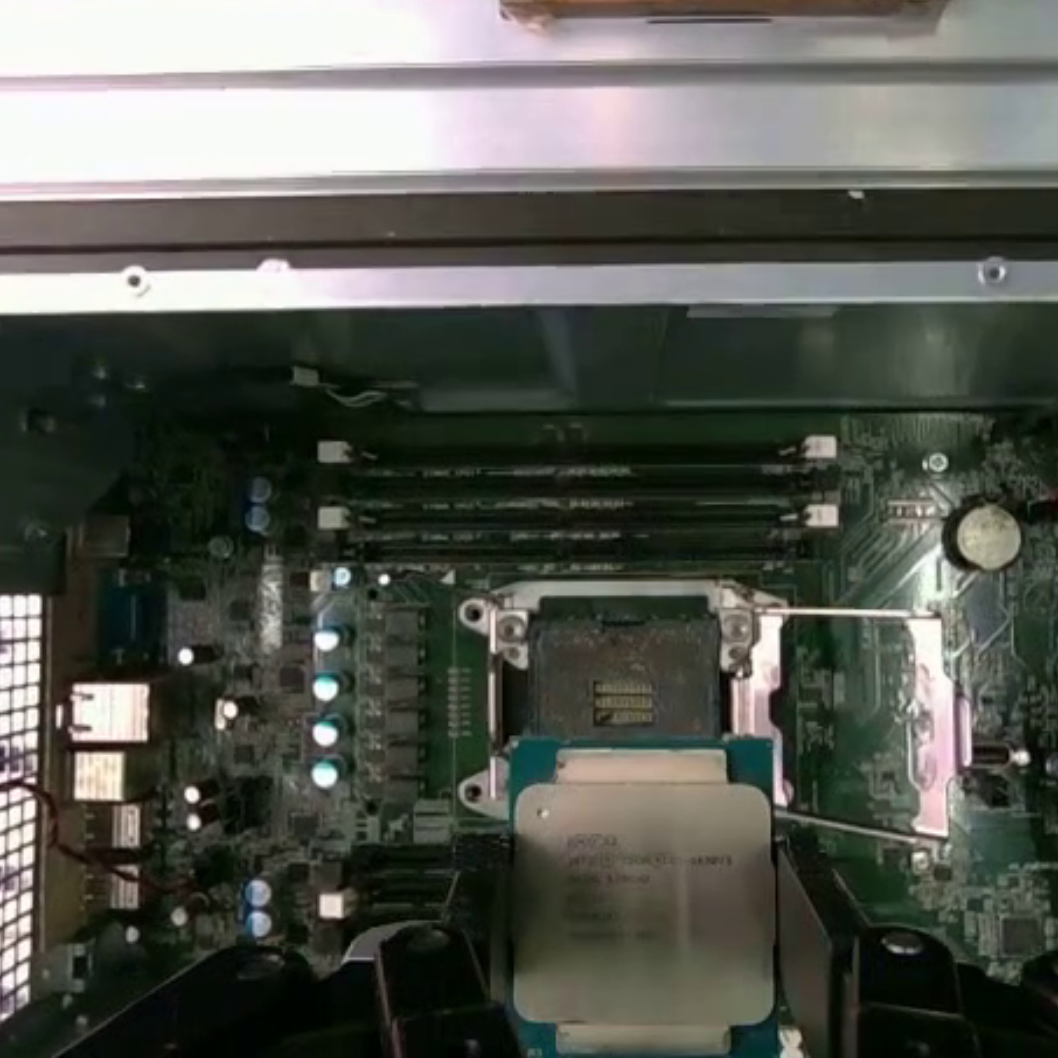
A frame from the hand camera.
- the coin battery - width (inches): 0.9
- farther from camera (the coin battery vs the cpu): coin battery
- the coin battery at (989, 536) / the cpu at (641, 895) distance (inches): 7.3
